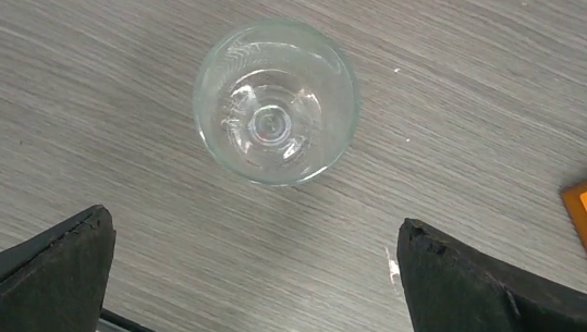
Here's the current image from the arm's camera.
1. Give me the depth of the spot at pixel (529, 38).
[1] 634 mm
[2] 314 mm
2
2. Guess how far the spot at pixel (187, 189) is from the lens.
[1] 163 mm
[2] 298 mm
2
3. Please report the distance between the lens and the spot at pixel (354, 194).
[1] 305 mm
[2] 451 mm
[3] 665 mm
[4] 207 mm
1
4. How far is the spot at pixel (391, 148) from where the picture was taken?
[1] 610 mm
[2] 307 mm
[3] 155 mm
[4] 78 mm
2
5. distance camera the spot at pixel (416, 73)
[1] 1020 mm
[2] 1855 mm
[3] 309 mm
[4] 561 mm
3
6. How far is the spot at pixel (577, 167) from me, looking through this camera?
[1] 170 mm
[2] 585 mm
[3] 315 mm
3
